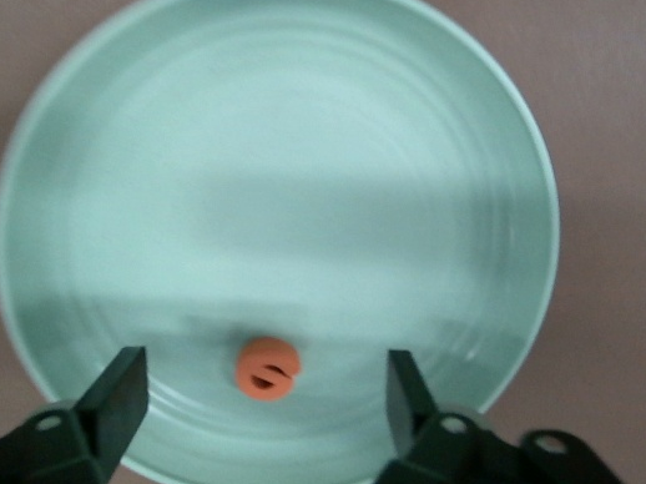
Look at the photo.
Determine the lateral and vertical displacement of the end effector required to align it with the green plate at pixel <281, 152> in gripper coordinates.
0.3 cm to the right, 7.2 cm up

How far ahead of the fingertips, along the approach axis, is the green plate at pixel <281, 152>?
Approximately 2.5 cm

